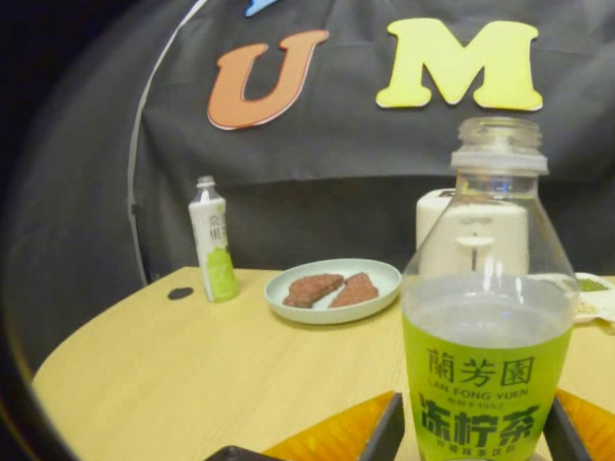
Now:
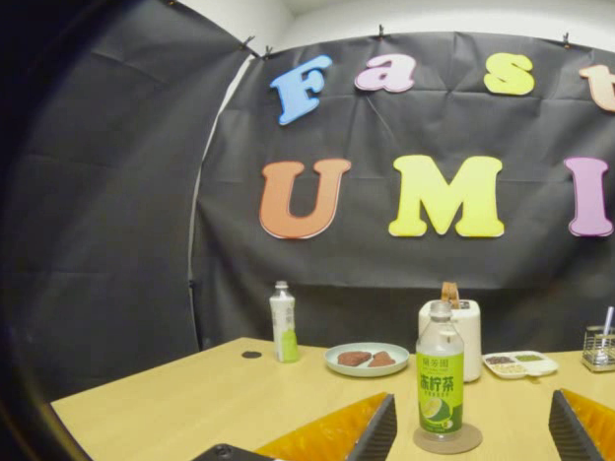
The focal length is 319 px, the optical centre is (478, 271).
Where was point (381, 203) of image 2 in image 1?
[368, 70]
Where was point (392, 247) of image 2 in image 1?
[381, 123]
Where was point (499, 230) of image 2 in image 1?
[535, 102]
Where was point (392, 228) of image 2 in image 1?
[382, 97]
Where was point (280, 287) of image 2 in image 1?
[203, 185]
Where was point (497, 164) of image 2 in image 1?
[531, 31]
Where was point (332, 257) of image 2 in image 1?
[296, 143]
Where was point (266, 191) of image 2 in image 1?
[218, 81]
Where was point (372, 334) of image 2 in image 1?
[351, 245]
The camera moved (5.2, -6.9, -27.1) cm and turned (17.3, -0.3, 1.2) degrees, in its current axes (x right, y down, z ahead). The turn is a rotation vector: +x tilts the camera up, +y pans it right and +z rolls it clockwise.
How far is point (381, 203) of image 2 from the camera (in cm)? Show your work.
Match in image 1: (368, 70)
Lens distortion: too large to triangulate
Depth by eye ≈ 86.1 cm
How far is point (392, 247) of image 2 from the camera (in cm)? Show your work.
Match in image 1: (381, 123)
Lens distortion: too large to triangulate
Depth by eye ≈ 85.6 cm
